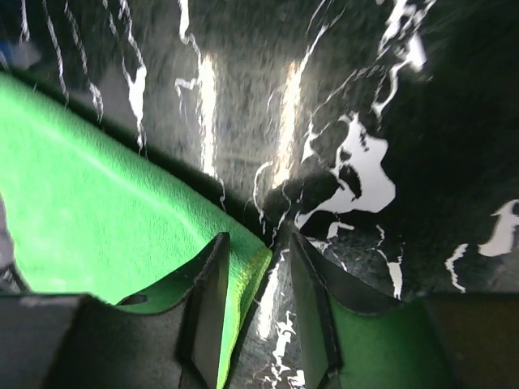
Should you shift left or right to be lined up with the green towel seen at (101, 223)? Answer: Left.
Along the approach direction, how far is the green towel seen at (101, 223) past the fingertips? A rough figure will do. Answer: 55 millimetres.
